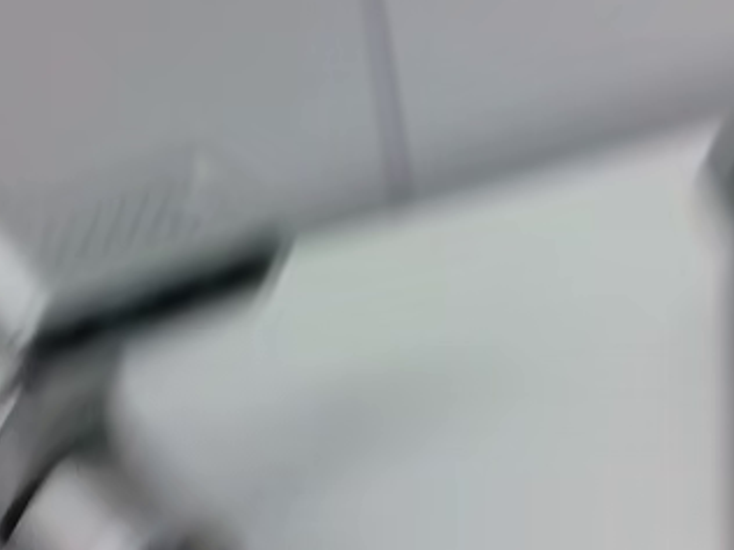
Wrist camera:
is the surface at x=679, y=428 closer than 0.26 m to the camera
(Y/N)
N.
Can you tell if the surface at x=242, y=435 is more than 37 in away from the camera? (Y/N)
N.
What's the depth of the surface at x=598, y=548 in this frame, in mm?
The camera sees the surface at x=598, y=548 at a depth of 575 mm.
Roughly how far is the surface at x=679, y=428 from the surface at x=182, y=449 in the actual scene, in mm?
The surface at x=182, y=449 lies at a distance from the surface at x=679, y=428 of about 227 mm.
